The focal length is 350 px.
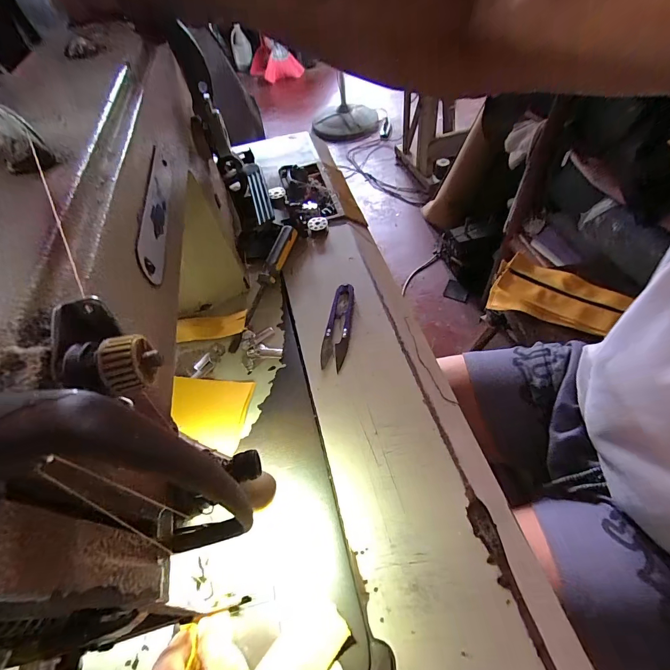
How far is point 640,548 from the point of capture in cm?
33.0

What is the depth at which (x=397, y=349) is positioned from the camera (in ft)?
1.090

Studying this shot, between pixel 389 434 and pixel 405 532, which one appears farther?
pixel 389 434

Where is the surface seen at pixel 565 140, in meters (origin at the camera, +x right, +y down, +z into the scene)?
(0.511, -0.431, 0.773)

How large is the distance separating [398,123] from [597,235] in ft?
6.235

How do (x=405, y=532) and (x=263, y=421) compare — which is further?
(x=263, y=421)

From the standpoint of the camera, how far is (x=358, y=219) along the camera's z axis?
476 mm

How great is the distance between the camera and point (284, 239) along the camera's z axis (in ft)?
1.367

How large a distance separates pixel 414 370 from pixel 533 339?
486mm

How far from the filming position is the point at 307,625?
0.218m

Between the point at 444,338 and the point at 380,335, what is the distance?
3.171 ft

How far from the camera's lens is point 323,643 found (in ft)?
0.691

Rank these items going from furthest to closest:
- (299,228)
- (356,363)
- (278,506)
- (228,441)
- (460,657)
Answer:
(299,228)
(356,363)
(228,441)
(278,506)
(460,657)

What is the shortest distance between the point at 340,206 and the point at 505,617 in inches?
17.29

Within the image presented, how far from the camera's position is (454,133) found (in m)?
1.682

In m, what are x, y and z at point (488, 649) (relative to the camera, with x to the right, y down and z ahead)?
(0.088, 0.179, 0.203)

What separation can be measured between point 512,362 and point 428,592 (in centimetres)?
33.6

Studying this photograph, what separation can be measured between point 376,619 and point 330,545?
4.8 centimetres

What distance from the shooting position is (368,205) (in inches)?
71.91

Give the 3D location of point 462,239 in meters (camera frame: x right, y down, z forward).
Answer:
(0.482, -0.362, 1.325)

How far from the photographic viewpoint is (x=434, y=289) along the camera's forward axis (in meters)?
1.386

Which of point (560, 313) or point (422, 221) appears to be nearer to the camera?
point (560, 313)

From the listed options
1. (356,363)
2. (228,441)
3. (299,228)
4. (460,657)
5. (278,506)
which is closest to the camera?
(460,657)
